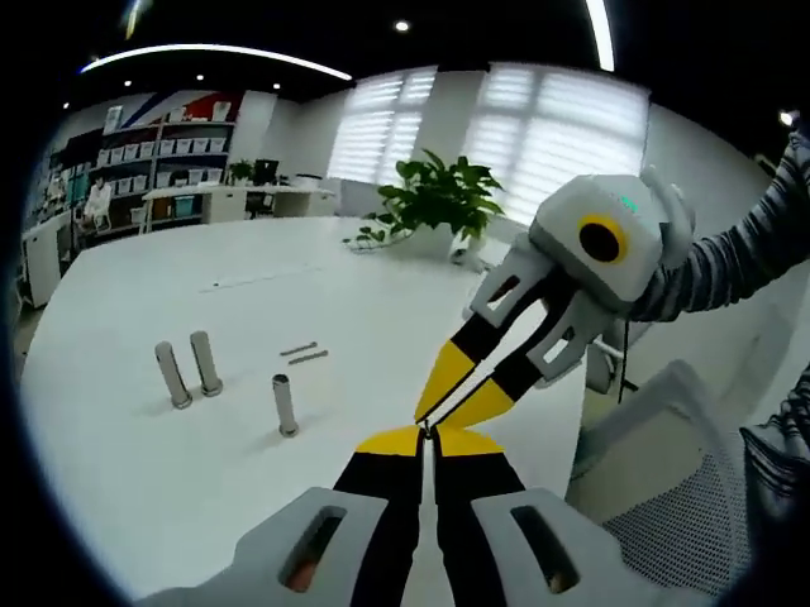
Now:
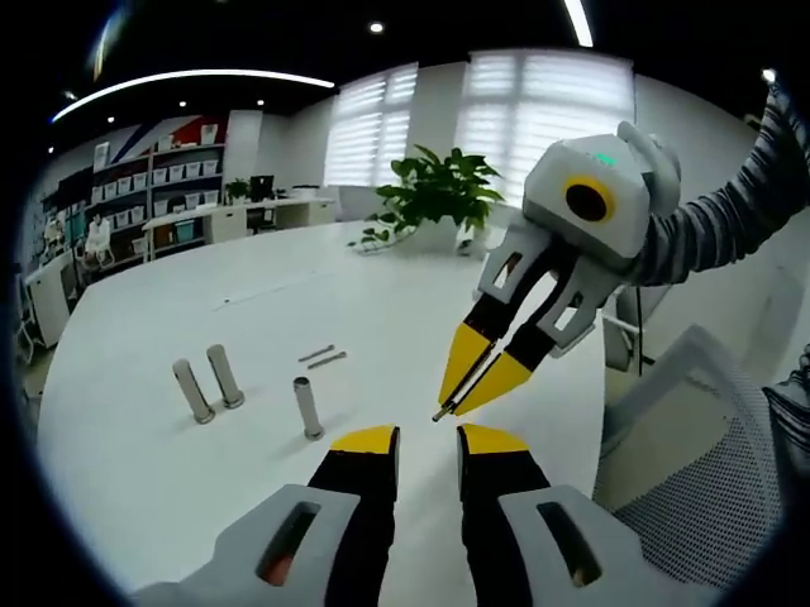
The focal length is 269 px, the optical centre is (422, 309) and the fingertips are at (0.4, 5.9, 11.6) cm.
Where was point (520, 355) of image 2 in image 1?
[505, 384]
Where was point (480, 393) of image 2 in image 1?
[460, 417]
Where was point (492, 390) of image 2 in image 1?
[473, 415]
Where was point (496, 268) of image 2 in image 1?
[492, 289]
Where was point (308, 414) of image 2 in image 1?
[284, 410]
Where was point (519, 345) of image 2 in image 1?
[505, 373]
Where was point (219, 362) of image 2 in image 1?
[201, 348]
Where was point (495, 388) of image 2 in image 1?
[476, 414]
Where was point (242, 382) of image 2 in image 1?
[222, 370]
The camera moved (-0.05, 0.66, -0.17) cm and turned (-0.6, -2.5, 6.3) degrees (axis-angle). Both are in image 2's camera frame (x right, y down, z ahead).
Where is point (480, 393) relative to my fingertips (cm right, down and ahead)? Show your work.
Match in image 1: (460, 417)
Lens distortion: too large to triangulate
Depth: about 13.8 cm
Right of the camera: about 3.1 cm
Down from the camera: about 4.6 cm
Offset = (right, down, depth) - fingertips = (3.1, 4.6, 13.8) - (0.4, 5.9, 11.6) = (2.7, -1.3, 2.2) cm
Between the fingers? no
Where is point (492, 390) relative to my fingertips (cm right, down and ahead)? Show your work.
Match in image 1: (473, 415)
Lens distortion: too large to triangulate
Depth: about 13.6 cm
Right of the camera: about 3.7 cm
Down from the camera: about 4.3 cm
Offset = (right, down, depth) - fingertips = (3.7, 4.3, 13.6) - (0.4, 5.9, 11.6) = (3.3, -1.6, 2.0) cm
Between the fingers? no
